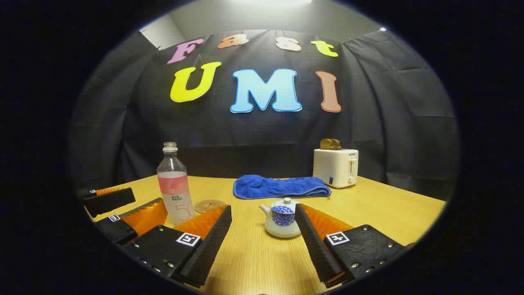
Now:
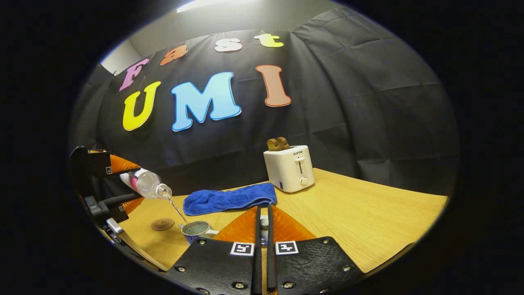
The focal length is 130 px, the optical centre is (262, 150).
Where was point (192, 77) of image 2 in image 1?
[254, 66]
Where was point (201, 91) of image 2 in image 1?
[265, 81]
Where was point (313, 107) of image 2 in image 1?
[358, 118]
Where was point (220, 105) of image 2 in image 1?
[282, 98]
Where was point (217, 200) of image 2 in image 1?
[272, 186]
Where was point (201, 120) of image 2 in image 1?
[263, 108]
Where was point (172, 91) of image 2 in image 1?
[234, 74]
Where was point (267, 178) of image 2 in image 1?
[311, 174]
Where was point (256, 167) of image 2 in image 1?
[303, 162]
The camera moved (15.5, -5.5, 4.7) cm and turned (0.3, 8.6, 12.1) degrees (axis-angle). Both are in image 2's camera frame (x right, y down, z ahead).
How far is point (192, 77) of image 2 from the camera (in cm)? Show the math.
In image 1: (254, 66)
Lens distortion: too large to triangulate
Estimated depth ≈ 57.3 cm
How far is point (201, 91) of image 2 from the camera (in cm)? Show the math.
In image 1: (265, 81)
Lens distortion: too large to triangulate
Estimated depth ≈ 58.1 cm
